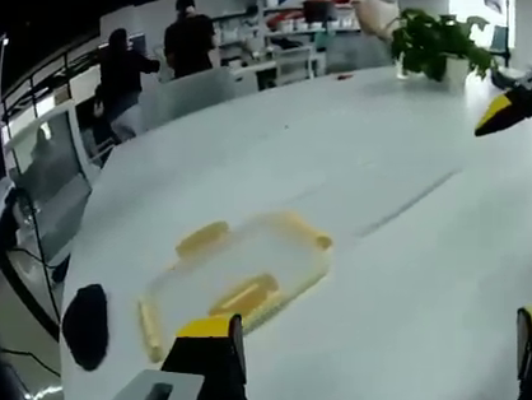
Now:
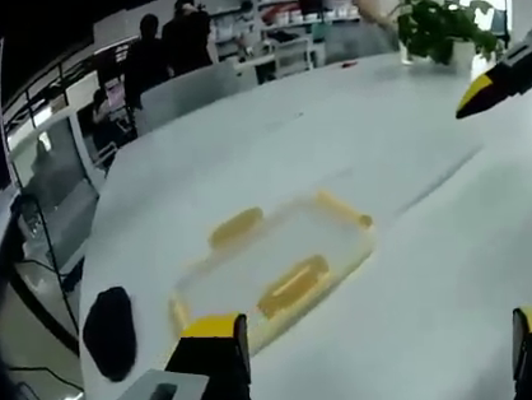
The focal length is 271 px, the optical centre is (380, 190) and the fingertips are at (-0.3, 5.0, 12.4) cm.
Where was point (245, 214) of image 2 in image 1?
[210, 227]
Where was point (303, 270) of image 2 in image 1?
[251, 287]
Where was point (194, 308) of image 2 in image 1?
[163, 311]
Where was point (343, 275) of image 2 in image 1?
[293, 295]
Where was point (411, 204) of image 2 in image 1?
[374, 227]
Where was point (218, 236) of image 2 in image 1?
[185, 245]
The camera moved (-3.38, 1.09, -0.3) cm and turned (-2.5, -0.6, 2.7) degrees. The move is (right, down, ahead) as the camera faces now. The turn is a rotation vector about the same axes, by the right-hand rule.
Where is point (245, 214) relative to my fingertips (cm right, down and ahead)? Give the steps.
In image 1: (210, 227)
Lens distortion: too large to triangulate
Estimated depth ≈ 22.6 cm
Right of the camera ≈ -12.5 cm
Down from the camera ≈ 2.2 cm
From the fingertips = (right, down, depth) − fingertips = (-12.5, 2.2, 22.6) − (-0.3, 5.0, 12.4) = (-12.2, -2.8, 10.2) cm
Is that point where the fingertips would close? no
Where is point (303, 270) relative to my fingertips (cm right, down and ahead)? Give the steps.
In image 1: (251, 287)
Lens distortion: too large to triangulate
Estimated depth ≈ 17.3 cm
Right of the camera ≈ -5.3 cm
Down from the camera ≈ 5.5 cm
From the fingertips = (right, down, depth) − fingertips = (-5.3, 5.5, 17.3) − (-0.3, 5.0, 12.4) = (-5.0, 0.5, 4.9) cm
Is that point where the fingertips would close? no
